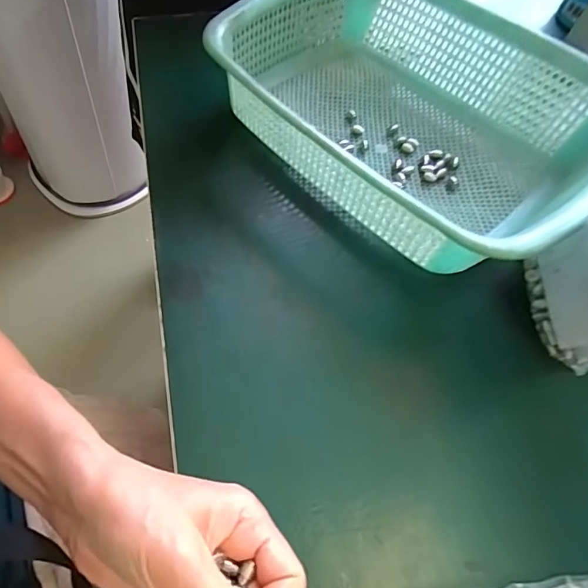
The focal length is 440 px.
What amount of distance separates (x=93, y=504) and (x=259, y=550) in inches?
2.95

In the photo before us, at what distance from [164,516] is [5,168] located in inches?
52.90

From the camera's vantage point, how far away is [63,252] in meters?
1.200

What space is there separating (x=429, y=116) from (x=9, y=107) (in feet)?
3.302

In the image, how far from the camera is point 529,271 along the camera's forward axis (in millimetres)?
345

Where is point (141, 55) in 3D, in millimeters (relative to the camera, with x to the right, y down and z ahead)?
(-181, -281, 479)

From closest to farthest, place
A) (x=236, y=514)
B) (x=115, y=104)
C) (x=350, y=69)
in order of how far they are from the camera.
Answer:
1. (x=236, y=514)
2. (x=350, y=69)
3. (x=115, y=104)

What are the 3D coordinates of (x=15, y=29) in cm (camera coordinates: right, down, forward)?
(-54.1, -51.7, 74.2)

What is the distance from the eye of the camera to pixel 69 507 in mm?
192

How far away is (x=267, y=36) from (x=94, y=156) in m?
0.890

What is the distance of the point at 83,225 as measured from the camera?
1.190m

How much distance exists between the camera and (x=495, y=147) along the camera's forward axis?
42.6cm

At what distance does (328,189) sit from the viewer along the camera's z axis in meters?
0.352

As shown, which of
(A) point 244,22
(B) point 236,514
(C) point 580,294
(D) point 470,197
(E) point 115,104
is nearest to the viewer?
(B) point 236,514

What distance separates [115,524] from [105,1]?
0.907m

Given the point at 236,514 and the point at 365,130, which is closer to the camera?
the point at 236,514

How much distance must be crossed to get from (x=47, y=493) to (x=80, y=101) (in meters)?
0.975

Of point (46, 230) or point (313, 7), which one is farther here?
point (46, 230)

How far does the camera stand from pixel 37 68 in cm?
83.8

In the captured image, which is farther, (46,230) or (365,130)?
(46,230)

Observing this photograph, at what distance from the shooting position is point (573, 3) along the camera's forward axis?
1.731 ft

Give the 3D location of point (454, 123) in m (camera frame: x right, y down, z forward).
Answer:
(0.139, -0.158, 0.435)

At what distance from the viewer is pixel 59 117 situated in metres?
0.970
